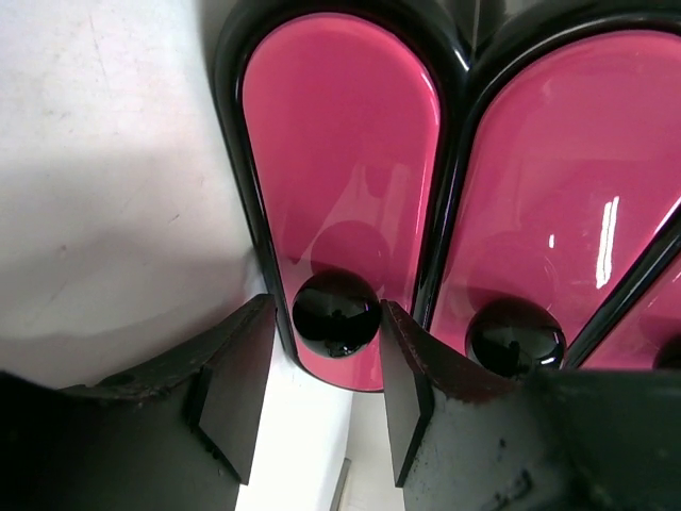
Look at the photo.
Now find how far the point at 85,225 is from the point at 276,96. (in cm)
5.0 cm

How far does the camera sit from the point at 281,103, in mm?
98 mm

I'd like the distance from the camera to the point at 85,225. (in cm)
7.0 cm

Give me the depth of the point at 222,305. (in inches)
5.1 in

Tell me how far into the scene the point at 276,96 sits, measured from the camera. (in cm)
9.6 cm

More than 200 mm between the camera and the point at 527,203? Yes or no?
no

